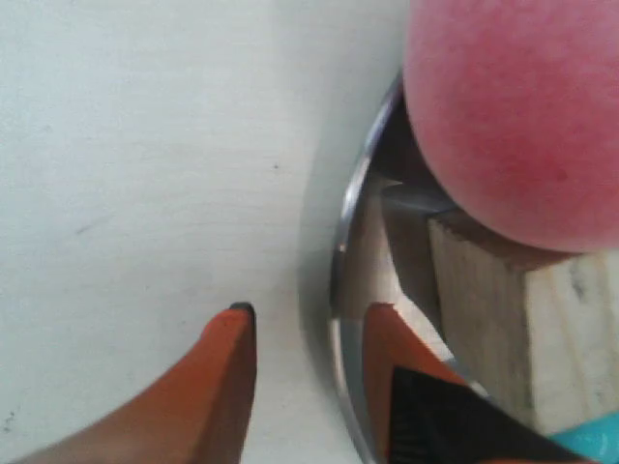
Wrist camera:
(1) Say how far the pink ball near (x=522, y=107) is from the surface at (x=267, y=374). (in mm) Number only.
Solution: 115
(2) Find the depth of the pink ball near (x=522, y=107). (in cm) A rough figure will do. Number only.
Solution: 9
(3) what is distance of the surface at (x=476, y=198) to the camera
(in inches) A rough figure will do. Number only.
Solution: 4
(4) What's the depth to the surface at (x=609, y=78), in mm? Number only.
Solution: 77
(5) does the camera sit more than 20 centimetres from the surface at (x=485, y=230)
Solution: No.
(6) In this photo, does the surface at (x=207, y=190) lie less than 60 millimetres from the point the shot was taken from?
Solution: No.
